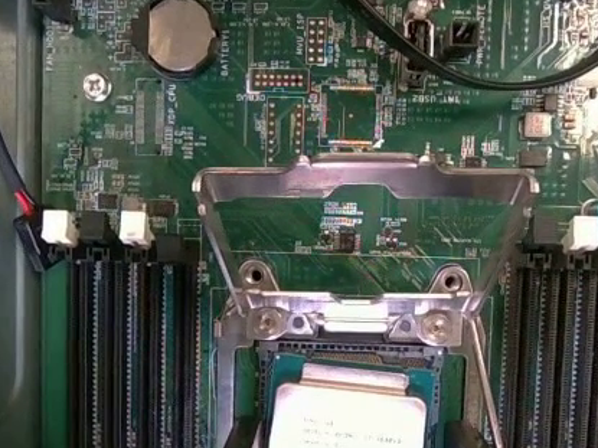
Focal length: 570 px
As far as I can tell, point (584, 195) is 15.7cm from the camera.
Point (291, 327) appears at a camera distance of 15.5cm.
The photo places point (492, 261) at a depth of 15.8cm.
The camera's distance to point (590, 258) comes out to 14.3cm.
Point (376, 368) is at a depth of 15.1cm.
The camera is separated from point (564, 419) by 15.3cm.
